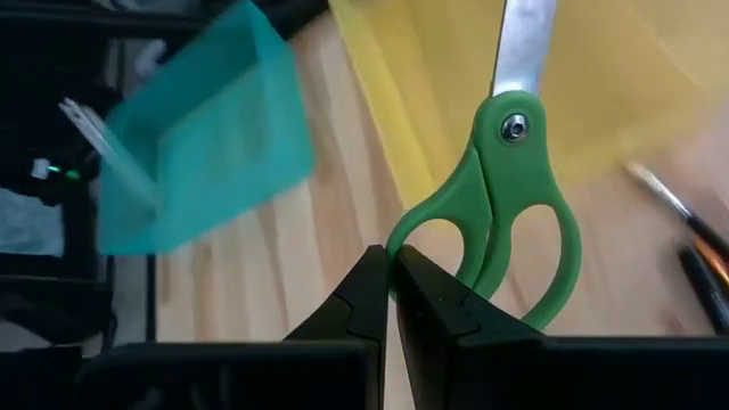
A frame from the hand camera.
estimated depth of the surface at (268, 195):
37 cm
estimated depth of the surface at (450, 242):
27 cm
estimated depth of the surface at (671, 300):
20 cm
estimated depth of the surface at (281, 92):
35 cm
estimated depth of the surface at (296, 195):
36 cm
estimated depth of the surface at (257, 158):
39 cm
